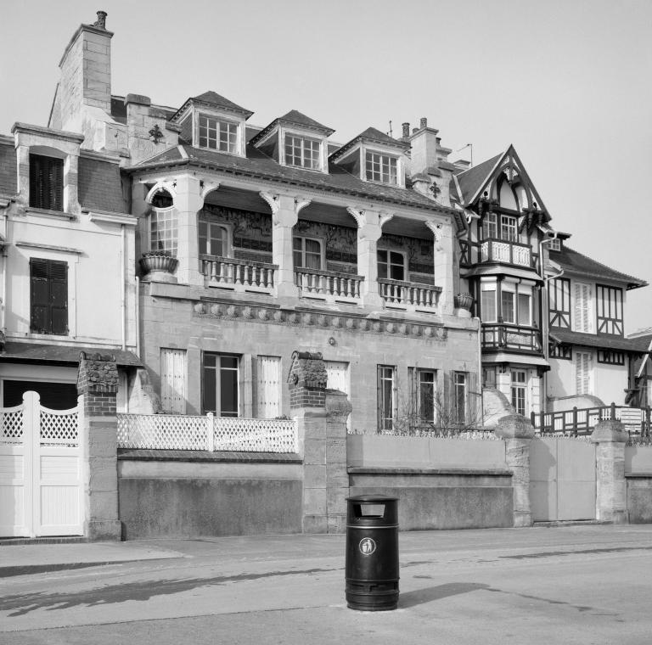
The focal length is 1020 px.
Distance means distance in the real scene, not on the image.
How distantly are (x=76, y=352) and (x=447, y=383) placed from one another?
1099cm

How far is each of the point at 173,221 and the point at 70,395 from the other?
5.35 m

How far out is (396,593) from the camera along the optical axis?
373 inches

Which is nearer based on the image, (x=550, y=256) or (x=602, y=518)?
(x=602, y=518)

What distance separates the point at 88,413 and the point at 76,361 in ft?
22.4

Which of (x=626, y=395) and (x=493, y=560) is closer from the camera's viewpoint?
(x=493, y=560)

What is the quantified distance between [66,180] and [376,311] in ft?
30.2

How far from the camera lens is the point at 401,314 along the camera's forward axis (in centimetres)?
2905

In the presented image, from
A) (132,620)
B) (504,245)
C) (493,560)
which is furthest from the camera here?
(504,245)

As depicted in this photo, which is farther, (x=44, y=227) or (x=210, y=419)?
(x=44, y=227)

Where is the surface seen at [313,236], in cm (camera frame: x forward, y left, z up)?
(3031, 37, 257)

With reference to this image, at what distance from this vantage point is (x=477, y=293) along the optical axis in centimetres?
3284

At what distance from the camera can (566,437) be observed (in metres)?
24.6

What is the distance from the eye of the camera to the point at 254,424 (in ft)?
63.0

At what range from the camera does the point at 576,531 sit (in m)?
21.6

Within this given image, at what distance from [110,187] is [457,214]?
10.8 meters

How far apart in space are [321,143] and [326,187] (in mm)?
2135

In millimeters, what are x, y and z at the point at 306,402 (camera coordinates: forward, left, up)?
(19438, 381, -1533)

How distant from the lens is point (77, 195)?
24859 mm

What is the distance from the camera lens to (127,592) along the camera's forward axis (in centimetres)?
1105

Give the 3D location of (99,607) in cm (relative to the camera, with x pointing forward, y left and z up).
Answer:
(1003, 223, -281)

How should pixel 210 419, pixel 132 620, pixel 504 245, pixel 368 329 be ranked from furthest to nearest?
pixel 504 245 → pixel 368 329 → pixel 210 419 → pixel 132 620

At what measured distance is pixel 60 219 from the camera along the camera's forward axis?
80.3ft
